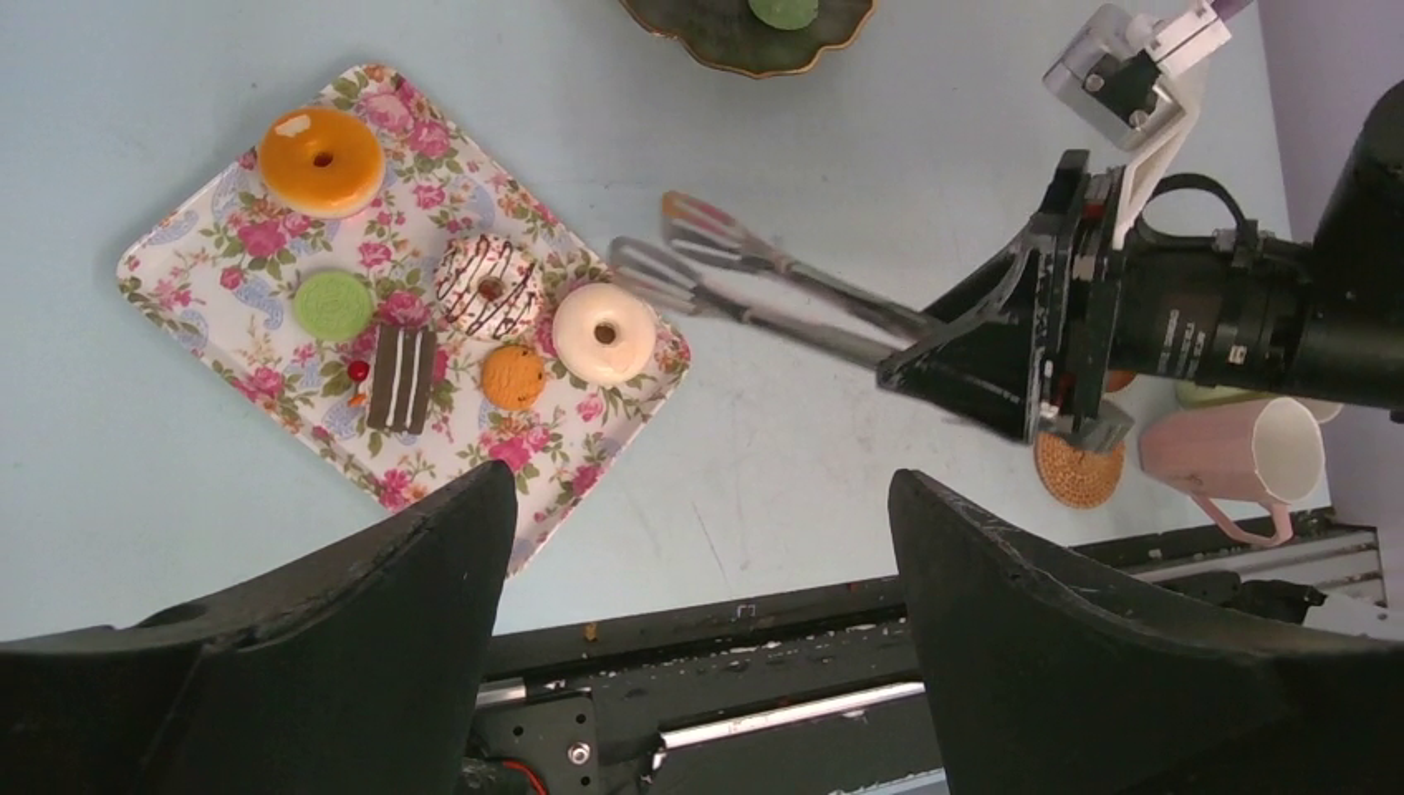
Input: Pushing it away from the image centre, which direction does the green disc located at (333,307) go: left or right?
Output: Left.
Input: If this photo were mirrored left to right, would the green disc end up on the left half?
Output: No.
